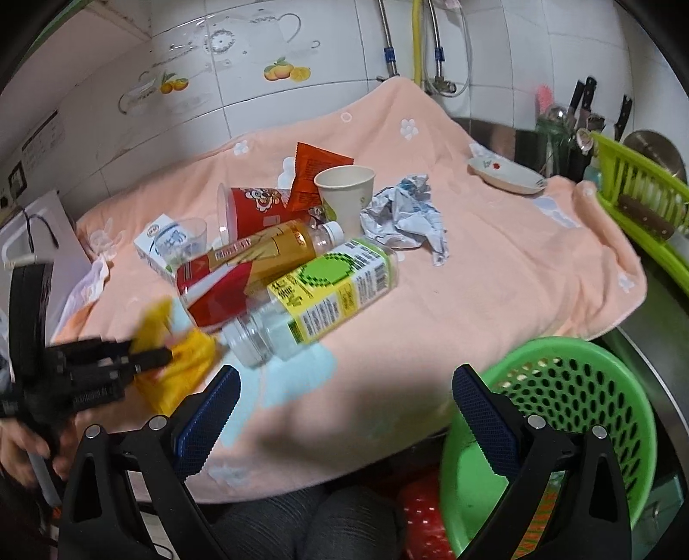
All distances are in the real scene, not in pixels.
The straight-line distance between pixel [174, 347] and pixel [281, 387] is 11.6 centimeters.
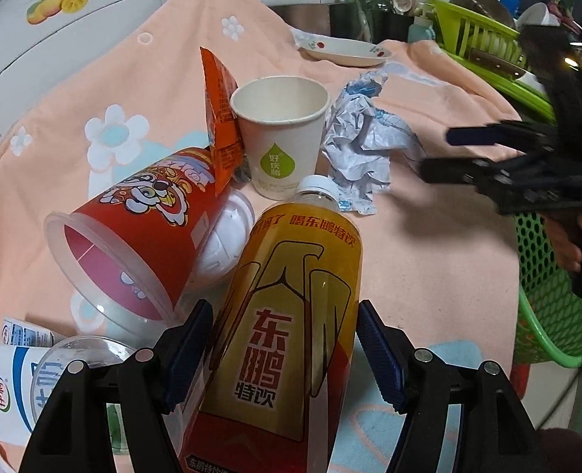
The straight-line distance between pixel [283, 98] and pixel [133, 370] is 19.6 centimeters.
